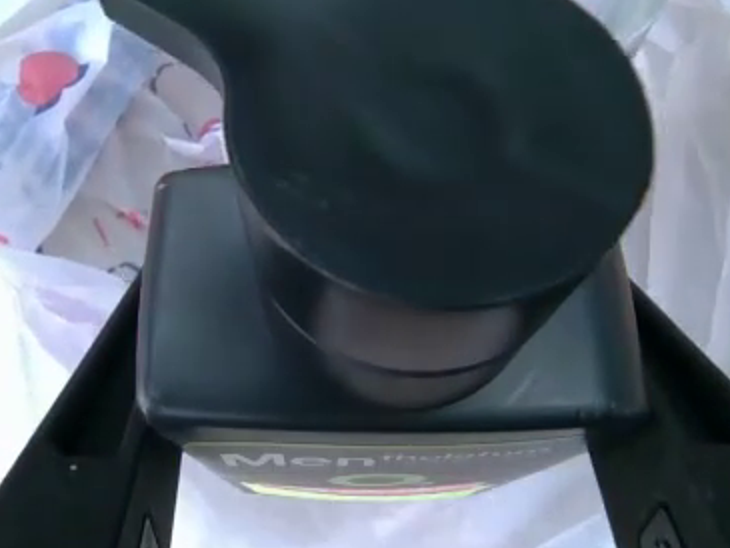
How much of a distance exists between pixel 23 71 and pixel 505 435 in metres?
0.222

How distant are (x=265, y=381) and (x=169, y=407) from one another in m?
0.011

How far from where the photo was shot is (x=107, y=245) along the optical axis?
0.824 ft

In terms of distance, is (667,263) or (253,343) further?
(667,263)

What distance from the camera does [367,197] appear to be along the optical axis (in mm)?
48

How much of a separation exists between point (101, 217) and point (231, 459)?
7.61 inches

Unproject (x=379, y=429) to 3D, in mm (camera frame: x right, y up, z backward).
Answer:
(1, -17, -70)

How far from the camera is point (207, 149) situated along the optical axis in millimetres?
257

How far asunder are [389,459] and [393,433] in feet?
0.049

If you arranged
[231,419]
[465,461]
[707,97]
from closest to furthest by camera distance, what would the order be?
[231,419], [465,461], [707,97]

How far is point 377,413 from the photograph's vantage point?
70mm

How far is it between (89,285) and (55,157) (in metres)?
0.068

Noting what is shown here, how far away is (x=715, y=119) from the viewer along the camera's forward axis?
199 mm

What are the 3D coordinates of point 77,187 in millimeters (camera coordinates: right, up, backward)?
(-110, 33, -242)

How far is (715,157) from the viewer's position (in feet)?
0.646

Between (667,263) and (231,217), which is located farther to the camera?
(667,263)

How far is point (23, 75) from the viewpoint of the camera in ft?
0.734

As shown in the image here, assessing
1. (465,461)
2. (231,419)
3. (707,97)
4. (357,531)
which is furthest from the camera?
(707,97)

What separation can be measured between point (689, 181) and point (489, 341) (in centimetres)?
17.8

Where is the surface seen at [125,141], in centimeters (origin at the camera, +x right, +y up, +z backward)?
(-9.5, 5.3, -25.2)

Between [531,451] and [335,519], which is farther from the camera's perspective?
[335,519]

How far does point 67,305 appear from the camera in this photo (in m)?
0.179

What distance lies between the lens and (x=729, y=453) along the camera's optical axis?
0.259ft
